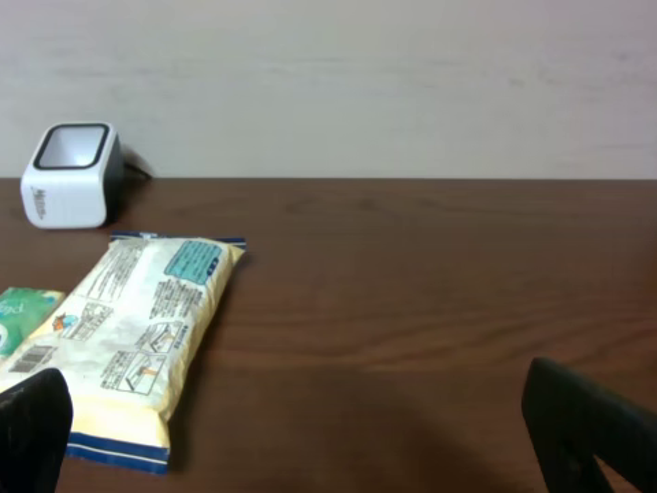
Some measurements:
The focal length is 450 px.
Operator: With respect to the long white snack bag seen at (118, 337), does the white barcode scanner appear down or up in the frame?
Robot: up
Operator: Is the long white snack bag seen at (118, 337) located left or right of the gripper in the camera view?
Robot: left
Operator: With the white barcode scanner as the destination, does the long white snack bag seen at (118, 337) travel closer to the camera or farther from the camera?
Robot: farther
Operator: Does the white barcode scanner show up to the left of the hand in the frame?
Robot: yes
